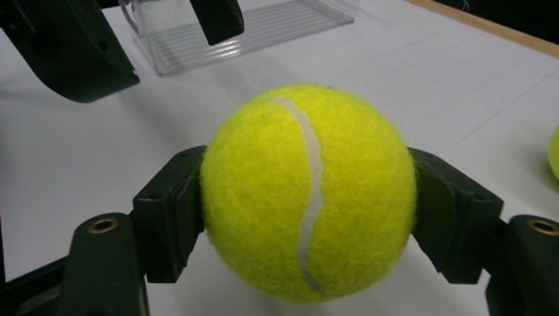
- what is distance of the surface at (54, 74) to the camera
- 7.1 centimetres
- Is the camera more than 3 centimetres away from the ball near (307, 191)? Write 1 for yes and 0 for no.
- 1
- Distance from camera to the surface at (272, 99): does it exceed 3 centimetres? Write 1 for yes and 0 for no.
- 1
